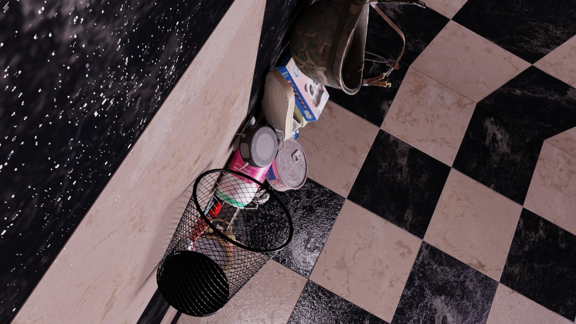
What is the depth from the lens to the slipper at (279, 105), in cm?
89.7
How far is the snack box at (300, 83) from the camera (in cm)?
92.3
